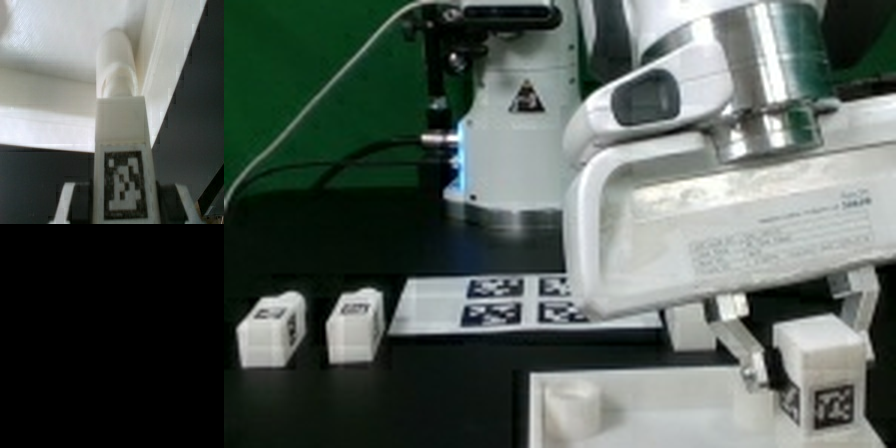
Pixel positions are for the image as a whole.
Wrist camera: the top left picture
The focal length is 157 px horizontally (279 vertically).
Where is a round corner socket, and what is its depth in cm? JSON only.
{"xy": [117, 62], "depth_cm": 11.0}
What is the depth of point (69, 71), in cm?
14.2
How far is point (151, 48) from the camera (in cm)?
11.3
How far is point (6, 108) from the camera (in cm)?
12.0
